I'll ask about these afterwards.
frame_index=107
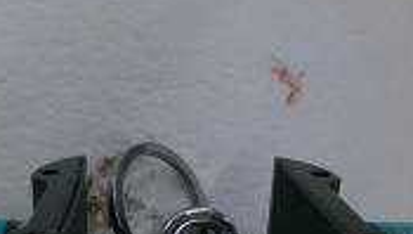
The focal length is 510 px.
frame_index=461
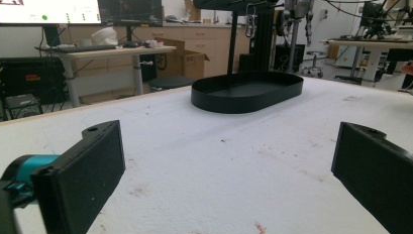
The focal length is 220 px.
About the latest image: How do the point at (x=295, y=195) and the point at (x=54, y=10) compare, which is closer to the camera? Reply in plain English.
It's the point at (x=295, y=195).
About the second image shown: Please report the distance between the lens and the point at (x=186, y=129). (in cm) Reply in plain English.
It's roughly 31.8 centimetres from the lens.
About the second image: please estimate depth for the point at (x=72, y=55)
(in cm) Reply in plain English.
I'd say 123.4 centimetres.
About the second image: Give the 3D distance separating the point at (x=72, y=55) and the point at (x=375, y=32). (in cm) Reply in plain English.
The distance is about 237.4 centimetres.
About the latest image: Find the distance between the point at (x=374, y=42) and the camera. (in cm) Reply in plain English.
It's roughly 158.0 centimetres from the lens.
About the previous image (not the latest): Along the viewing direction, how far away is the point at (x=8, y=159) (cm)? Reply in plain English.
It's roughly 12.0 centimetres from the lens.
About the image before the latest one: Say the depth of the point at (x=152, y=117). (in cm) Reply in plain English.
It's 12.9 centimetres away.
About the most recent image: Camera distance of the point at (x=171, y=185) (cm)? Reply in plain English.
Somewhere near 20.4 centimetres.
